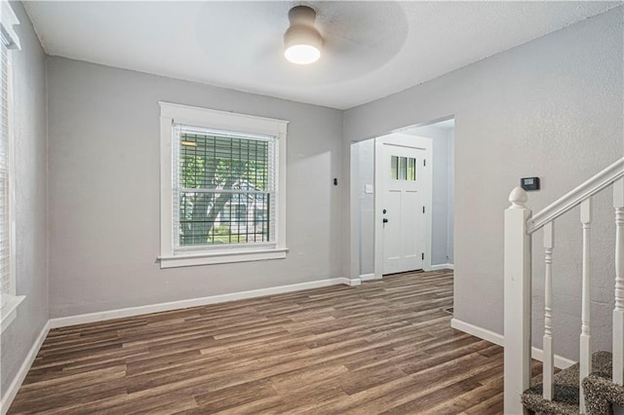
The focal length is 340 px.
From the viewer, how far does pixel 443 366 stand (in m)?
2.55

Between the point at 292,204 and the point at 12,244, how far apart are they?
3.01 m

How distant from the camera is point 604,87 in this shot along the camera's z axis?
2.39m

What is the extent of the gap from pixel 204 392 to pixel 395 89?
3.62 m

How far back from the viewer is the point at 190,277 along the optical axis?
3.94 meters

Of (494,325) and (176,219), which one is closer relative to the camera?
(494,325)

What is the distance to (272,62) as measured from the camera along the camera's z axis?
11.0 feet

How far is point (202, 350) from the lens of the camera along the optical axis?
2.81 meters

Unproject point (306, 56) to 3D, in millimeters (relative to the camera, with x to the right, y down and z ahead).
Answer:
(-42, -1168, 2623)

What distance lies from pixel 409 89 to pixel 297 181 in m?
1.85

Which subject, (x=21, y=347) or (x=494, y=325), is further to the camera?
(x=494, y=325)

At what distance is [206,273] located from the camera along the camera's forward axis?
4.04 metres

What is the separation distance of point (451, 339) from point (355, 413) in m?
1.51

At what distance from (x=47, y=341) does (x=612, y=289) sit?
4.44 metres

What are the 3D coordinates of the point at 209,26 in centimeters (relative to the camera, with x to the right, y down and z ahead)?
(-82, -144, 269)

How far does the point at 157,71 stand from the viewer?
3.64 meters

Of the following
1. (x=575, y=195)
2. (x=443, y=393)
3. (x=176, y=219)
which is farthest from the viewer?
(x=176, y=219)

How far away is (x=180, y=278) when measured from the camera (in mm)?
3885

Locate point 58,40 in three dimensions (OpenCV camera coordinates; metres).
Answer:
(-2.22, -1.46, 2.96)

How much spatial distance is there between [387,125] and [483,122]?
1.35 m

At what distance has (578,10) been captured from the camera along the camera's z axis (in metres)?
2.39

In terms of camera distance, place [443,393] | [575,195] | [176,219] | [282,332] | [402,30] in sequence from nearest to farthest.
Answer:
1. [575,195]
2. [443,393]
3. [402,30]
4. [282,332]
5. [176,219]
